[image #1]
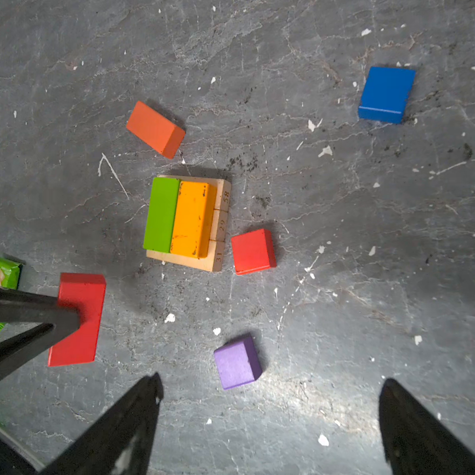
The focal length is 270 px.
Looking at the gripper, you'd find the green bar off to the left in this shot.
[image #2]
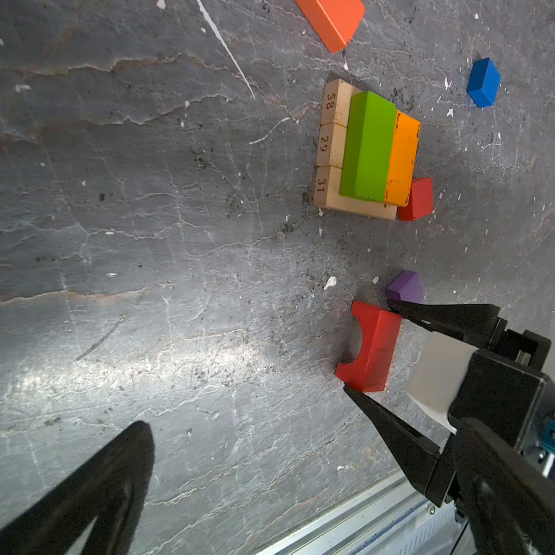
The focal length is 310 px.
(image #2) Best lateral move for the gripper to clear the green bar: left.
